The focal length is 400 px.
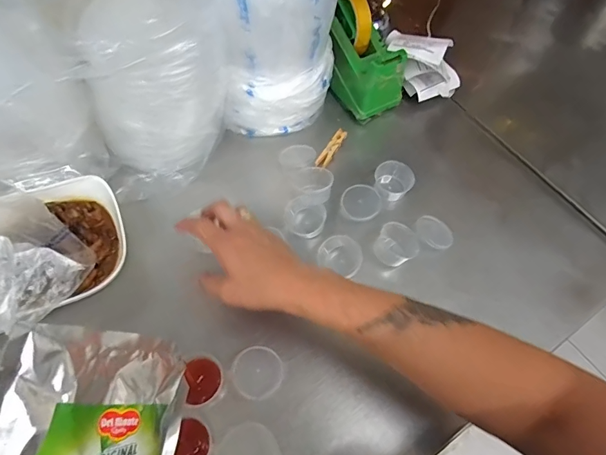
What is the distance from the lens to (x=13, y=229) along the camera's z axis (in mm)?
406

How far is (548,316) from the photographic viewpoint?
1.565 feet

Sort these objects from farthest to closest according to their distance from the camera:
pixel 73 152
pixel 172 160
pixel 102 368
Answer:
pixel 172 160, pixel 73 152, pixel 102 368

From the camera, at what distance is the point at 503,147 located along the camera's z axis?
60.2 cm

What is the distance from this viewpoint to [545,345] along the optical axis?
0.460 metres

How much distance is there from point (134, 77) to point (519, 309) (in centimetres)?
49.2

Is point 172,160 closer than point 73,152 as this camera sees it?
No

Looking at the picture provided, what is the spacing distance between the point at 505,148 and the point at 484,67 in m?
0.493

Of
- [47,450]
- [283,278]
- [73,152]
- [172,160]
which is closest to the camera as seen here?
[47,450]

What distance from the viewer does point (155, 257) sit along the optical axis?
1.682ft

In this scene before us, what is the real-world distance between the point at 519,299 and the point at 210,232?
37.3cm

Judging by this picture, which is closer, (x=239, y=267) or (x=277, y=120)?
(x=239, y=267)

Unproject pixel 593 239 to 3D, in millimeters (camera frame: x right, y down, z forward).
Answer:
(384, 16, 531)

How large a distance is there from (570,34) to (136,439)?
1.080 m

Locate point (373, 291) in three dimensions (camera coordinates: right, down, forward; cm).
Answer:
(6.1, 5.5, 34.4)

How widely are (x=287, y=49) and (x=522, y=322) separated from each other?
0.421 meters

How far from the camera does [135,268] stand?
499mm

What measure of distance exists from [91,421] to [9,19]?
1.194ft

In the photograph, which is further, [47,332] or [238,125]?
[238,125]

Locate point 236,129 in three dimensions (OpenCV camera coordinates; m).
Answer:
(-0.097, -0.143, 0.582)

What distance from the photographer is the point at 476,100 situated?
1.067m

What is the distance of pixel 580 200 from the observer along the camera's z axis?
1.810 feet

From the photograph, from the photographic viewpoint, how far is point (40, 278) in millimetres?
396
